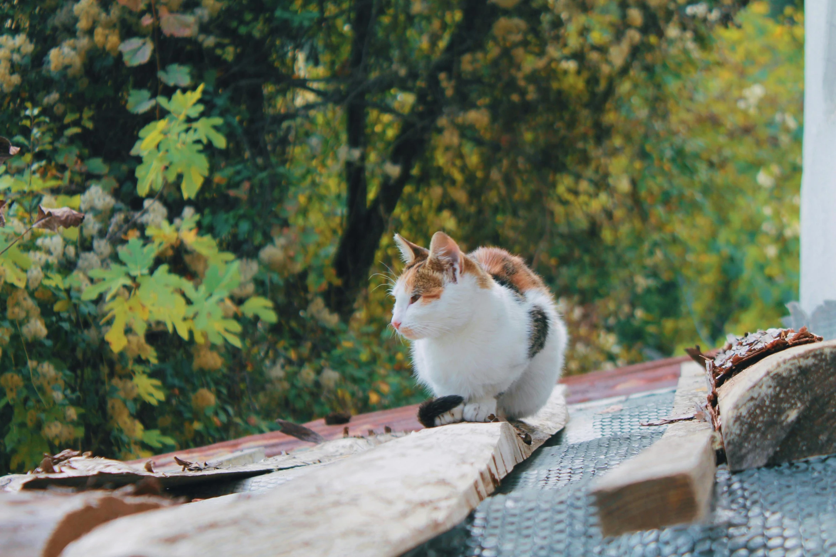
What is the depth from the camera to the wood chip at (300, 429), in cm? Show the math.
Edges: (275, 421), (326, 440)
Actual size across the line of sight ≈ 7.4 cm
Apparent size = sqrt((326 - 275)^2 + (440 - 421)^2) = 54 px
Focal length ≈ 2120 px
Distance = focal length * actual size / apparent size = 2120 * 7.4 / 54 = 290.5 cm
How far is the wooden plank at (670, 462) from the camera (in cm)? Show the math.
Edges: (683, 362), (683, 523)
Actual size across the line of sight ≈ 15.7 cm
Apparent size = 523 - 362 = 161 px
Distance = focal length * actual size / apparent size = 2120 * 15.7 / 161 = 206.7 cm
